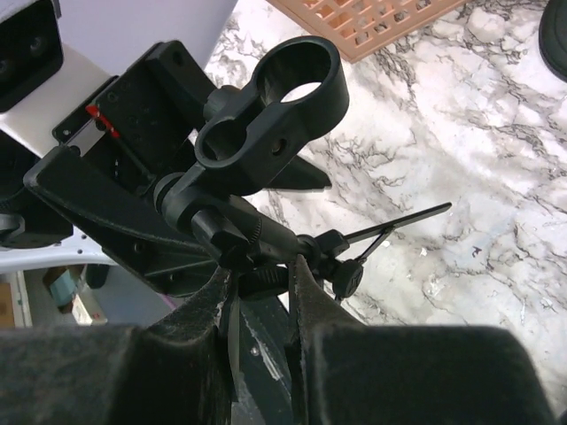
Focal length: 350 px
Q1. what depth is the point at (355, 165) at
A rough figure will do. Answer in a sentence.
A1. Looking through the camera, the point at (355, 165) is about 39 centimeters away.

Q2. How far is the point at (95, 405) to the point at (515, 126)? A rough figure will do. Answer in a sentence.
A2. The distance of the point at (95, 405) from the point at (515, 126) is about 35 centimeters.

Q3. I'd like the distance from the camera to the point at (209, 239). A rough figure will do. Answer in a sentence.
A3. In this image, the depth of the point at (209, 239) is roughly 11 centimeters.

Q4. From where this photo was taken, how far away is the point at (95, 405)? A rough figure will do. Answer in a sentence.
A4. The depth of the point at (95, 405) is 3 centimeters.

Q5. Could you tell me how far apart the point at (209, 239) and the point at (71, 62) really are? A rough figure will do. Answer in a sentence.
A5. Going straight from the point at (209, 239) to the point at (71, 62) covers 13 centimeters.

Q6. How far does the point at (256, 259) lie from the point of view of this shot? A rough figure will do. Answer in a sentence.
A6. The distance from the camera to the point at (256, 259) is 13 centimeters.

Q7. How far is the point at (488, 286) from where the picture was taken? A rough figure will do. Answer in a sentence.
A7. The depth of the point at (488, 286) is 29 centimeters.

Q8. What's the depth of the point at (515, 126) in this frame? A rough figure will do. Answer in a sentence.
A8. The picture puts the point at (515, 126) at a depth of 29 centimeters.

